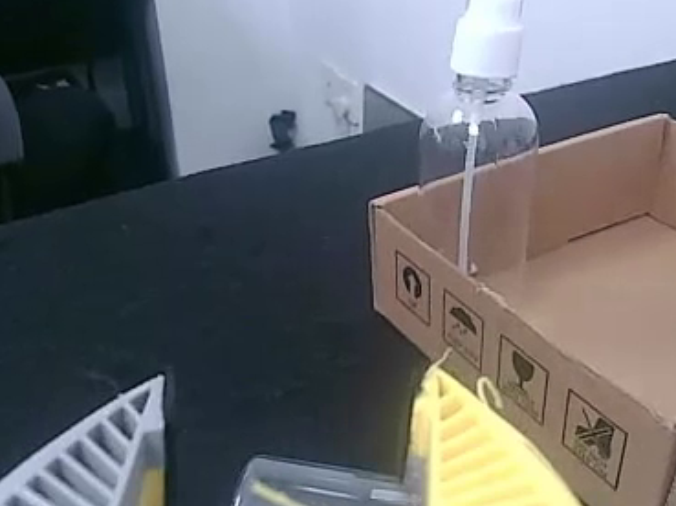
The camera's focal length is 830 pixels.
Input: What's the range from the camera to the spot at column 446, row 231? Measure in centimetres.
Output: 34 centimetres.
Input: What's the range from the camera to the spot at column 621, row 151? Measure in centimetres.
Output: 42 centimetres.
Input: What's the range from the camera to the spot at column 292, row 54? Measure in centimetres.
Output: 176 centimetres.
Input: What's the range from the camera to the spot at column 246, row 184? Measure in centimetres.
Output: 51 centimetres.
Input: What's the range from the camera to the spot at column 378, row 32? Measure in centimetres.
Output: 141 centimetres.
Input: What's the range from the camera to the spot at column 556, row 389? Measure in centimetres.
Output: 29 centimetres.
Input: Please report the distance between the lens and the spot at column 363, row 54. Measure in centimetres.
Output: Maybe 148 centimetres.
